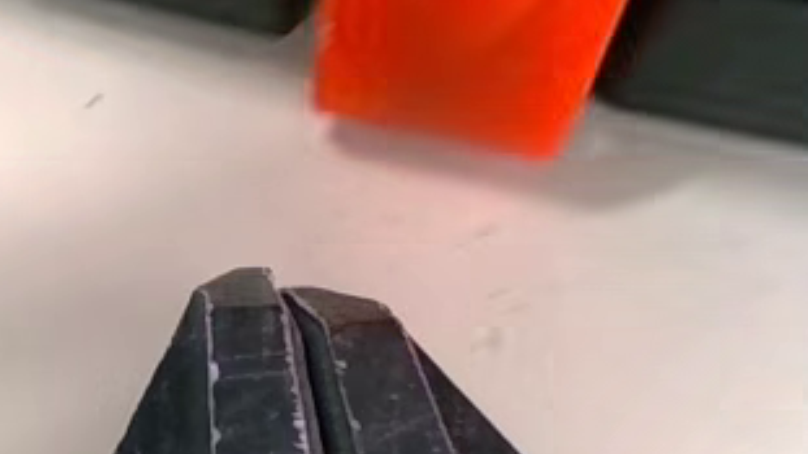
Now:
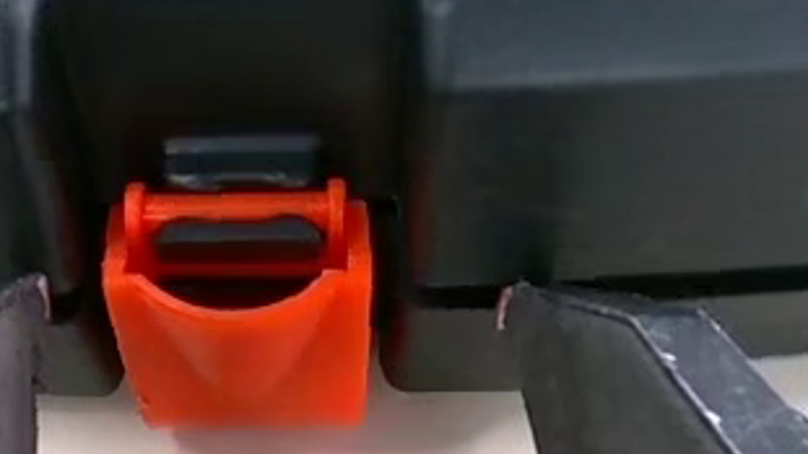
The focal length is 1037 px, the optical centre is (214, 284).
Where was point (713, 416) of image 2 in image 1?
out of view
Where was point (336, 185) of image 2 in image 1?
out of view
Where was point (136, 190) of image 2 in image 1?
out of view
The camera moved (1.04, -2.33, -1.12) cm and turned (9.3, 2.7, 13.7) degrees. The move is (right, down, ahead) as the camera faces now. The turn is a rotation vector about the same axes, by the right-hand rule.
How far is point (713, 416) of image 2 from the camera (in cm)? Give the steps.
In image 1: out of view, so can't triangulate
Depth by eye ≈ 7.1 cm
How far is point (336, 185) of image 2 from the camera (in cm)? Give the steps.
In image 1: out of view, so can't triangulate
Depth by eye ≈ 10.3 cm
